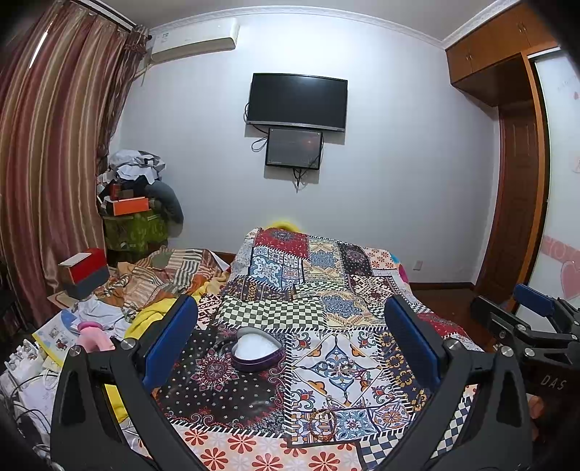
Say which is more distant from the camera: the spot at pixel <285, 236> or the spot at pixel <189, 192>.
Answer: The spot at pixel <189, 192>.
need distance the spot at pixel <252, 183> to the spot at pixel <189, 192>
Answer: About 0.54 m.
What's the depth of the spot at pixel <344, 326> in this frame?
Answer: About 0.48 m.
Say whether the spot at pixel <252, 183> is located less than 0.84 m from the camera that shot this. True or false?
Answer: False.
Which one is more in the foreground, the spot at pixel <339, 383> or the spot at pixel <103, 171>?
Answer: The spot at pixel <339, 383>.
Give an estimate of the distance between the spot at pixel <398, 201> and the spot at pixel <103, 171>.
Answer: About 2.59 m.
